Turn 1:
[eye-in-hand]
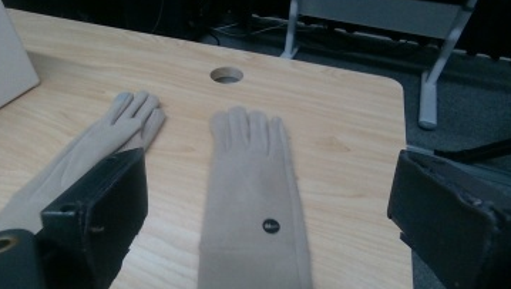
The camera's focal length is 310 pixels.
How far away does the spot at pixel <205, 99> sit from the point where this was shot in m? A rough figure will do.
Depth: 0.41 metres.
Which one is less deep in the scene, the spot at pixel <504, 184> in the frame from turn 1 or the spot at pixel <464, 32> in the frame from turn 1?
The spot at pixel <504, 184> in the frame from turn 1 is closest.
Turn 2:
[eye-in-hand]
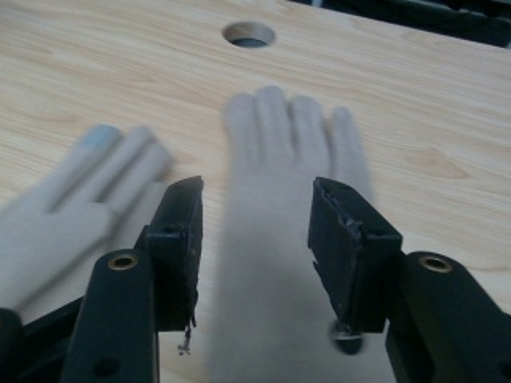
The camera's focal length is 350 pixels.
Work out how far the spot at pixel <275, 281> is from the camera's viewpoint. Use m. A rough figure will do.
Estimated at 0.16 metres.
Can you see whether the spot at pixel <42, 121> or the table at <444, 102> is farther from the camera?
The table at <444, 102>, by depth.
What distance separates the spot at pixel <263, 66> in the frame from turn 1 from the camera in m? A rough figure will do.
Approximately 0.49 metres.
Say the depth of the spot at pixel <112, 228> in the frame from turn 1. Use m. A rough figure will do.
About 0.07 metres from the camera.
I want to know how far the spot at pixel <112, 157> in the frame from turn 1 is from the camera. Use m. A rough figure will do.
The depth is 0.09 metres.
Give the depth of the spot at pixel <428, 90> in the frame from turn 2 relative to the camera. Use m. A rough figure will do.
Around 0.29 metres.
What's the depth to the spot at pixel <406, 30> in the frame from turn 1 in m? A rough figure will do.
Around 1.55 metres.
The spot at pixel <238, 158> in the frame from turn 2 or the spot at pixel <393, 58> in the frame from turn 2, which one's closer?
Looks like the spot at pixel <238, 158> in the frame from turn 2.
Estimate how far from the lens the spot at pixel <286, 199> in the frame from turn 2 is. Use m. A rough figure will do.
The depth is 0.19 metres.
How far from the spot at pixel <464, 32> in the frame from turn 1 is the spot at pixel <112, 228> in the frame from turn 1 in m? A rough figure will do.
Looks like 2.30 metres.
